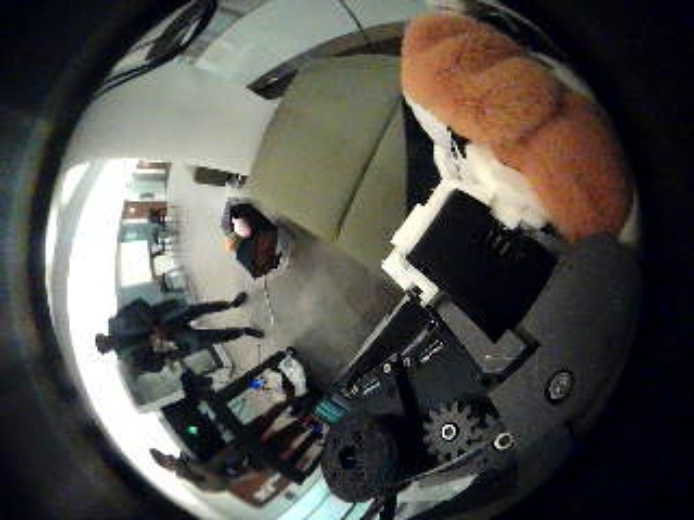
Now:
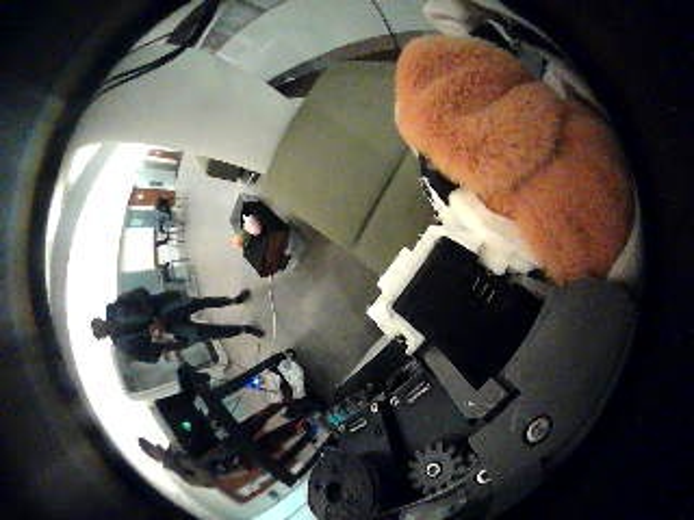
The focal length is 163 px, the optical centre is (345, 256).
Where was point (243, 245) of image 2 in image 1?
[235, 248]
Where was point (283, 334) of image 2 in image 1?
[281, 333]
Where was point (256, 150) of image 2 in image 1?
[240, 152]
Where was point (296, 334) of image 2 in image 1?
[294, 332]
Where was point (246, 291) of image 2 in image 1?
[242, 294]
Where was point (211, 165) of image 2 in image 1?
[199, 173]
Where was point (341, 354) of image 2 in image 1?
[340, 348]
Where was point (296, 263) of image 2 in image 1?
[287, 262]
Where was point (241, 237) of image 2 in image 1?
[232, 239]
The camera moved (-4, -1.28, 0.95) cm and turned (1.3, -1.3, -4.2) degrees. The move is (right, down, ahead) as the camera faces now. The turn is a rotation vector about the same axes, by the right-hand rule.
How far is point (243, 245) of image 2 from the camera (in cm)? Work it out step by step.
In image 1: (235, 248)
Lens distortion: too large to triangulate
Depth by eye ≈ 112.7 cm
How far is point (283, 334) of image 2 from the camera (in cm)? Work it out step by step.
In image 1: (281, 333)
Lens distortion: too large to triangulate
Depth by eye ≈ 142.2 cm
